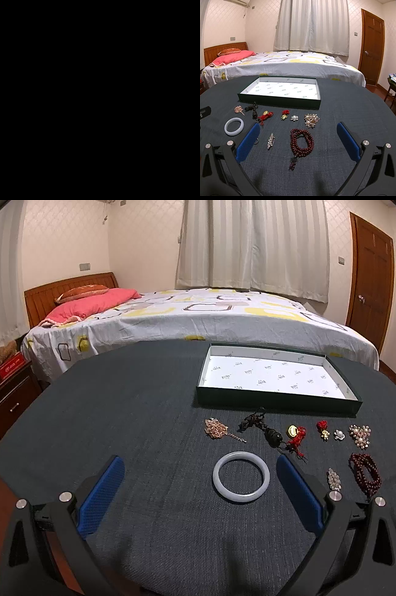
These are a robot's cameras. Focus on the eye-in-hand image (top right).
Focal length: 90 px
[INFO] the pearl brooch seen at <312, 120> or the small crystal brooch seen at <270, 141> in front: small crystal brooch
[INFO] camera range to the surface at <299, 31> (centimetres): 157
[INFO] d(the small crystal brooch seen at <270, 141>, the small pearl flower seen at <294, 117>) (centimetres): 10
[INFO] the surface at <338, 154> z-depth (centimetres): 17
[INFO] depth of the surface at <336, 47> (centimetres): 164
